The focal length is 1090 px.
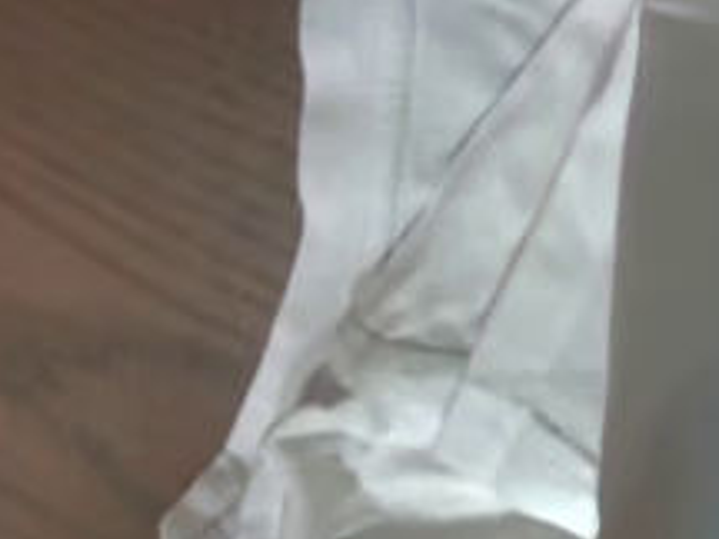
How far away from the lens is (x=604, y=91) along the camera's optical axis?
0.616 feet

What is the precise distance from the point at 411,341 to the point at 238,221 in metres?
0.044

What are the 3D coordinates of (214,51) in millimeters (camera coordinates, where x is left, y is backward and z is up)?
(27, -222, 42)

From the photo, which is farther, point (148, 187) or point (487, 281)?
point (148, 187)

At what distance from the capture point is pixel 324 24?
20.2 cm

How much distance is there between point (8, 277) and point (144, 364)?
0.036m

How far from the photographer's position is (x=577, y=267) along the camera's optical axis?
0.205 meters

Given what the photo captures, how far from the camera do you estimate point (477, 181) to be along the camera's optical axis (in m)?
0.209

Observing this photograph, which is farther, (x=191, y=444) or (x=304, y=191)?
(x=191, y=444)

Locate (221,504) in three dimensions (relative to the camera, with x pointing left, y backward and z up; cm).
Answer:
(3.1, -26.5, -5.5)

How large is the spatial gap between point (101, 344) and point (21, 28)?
0.072 meters

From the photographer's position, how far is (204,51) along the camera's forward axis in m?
0.223

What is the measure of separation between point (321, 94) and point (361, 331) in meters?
0.052

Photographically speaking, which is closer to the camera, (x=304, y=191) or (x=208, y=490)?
(x=304, y=191)

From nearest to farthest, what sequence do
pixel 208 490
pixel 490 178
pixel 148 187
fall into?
pixel 490 178 < pixel 148 187 < pixel 208 490

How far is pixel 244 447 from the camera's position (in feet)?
0.866

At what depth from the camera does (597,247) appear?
201mm

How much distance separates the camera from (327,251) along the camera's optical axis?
0.229 m

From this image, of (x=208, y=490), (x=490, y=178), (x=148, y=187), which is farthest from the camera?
(x=208, y=490)

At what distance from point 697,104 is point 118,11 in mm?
115

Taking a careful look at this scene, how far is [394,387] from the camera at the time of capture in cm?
23.0

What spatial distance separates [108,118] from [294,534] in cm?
9.5

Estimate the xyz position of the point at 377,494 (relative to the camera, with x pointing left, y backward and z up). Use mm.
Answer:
(-5, -241, -49)
